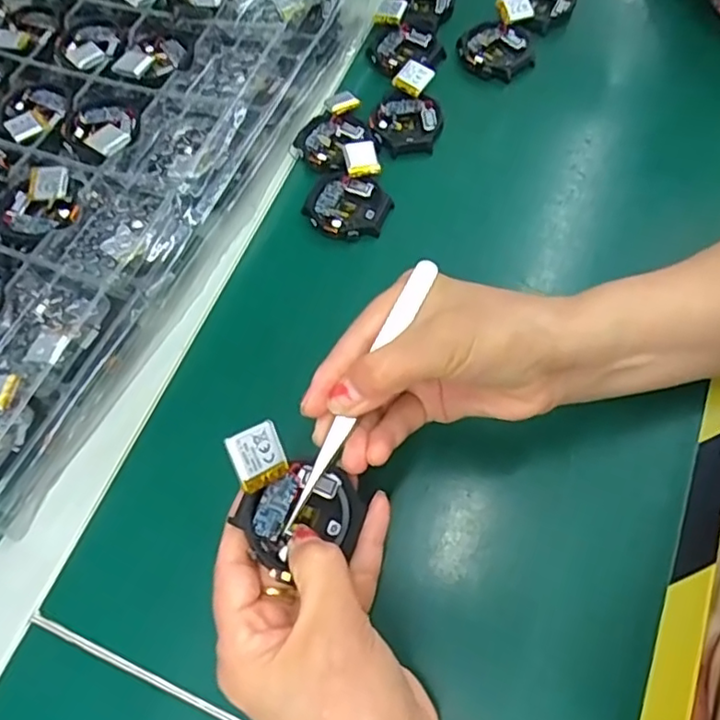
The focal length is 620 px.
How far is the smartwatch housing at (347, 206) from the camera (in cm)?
40.0
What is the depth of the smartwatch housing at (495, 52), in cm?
44.5
